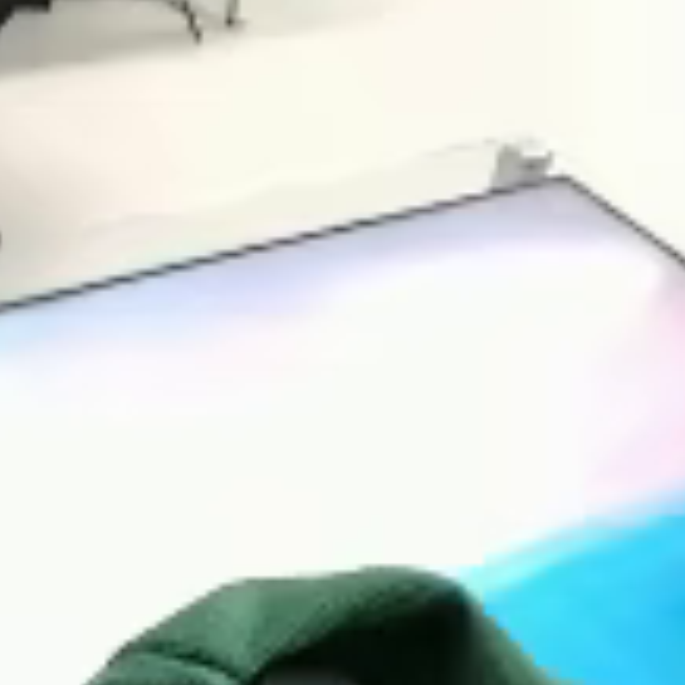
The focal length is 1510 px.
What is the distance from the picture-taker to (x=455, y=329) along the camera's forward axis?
51.81 inches

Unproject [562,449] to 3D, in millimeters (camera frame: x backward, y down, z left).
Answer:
(-1202, 85, -173)

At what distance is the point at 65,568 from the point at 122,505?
0.08m

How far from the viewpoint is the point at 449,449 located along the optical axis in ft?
3.85

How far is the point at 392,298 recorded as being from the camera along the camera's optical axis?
1339 millimetres

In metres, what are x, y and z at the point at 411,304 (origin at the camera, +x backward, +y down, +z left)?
(-1.338, -0.033, -0.060)

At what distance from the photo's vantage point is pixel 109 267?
4.191ft

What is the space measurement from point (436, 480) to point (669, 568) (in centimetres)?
17.9

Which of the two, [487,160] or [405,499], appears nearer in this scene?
[405,499]

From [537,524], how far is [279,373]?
9.56 inches

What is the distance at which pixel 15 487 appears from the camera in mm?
1041

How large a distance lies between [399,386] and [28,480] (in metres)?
0.33

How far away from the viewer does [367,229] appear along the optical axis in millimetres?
1424

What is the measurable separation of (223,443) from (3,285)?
0.804ft

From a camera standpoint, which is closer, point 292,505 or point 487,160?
point 292,505

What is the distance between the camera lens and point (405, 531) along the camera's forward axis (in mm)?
1081

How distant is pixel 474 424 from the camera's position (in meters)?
1.21

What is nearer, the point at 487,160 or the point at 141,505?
the point at 141,505

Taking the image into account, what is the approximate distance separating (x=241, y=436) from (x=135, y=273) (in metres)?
0.22

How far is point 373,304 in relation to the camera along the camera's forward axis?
52.21 inches

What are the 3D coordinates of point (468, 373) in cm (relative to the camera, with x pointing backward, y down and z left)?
(-126.6, 2.6, -10.4)
